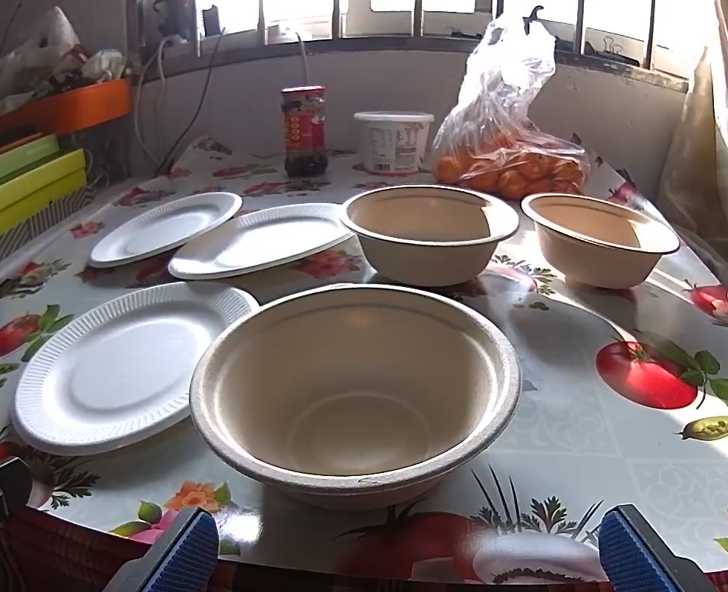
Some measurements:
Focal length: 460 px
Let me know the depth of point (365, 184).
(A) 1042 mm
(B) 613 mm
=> B
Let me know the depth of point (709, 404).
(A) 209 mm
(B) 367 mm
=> A
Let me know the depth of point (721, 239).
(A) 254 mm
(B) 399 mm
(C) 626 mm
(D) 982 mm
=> C
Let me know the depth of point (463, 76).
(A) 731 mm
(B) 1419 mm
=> A
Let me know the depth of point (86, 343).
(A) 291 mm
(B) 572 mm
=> A
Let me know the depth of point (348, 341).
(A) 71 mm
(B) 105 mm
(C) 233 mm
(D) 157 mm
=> C
